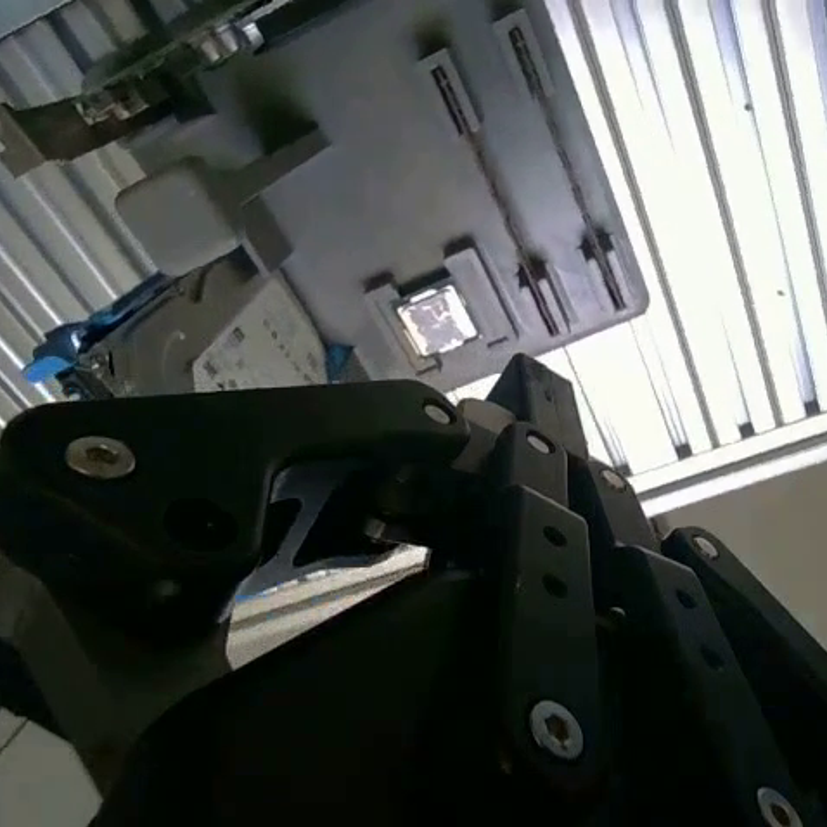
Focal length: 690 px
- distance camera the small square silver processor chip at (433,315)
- 35.6 cm
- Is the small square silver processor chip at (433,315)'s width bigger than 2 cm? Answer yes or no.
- yes
